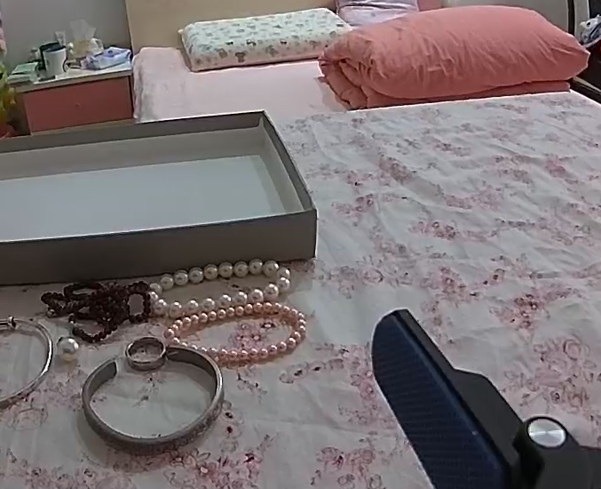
Question: Could you estimate how far the wide silver cuff located at (153, 399) is from the camera?
Answer: Approximately 253mm.

Question: Does the camera see the point at (106, 185) from a shorter distance than the shallow grey tray located at (77, 248)? Yes or no?
Answer: No.

Question: Find the depth of the point at (459, 247).
Answer: Roughly 368mm.

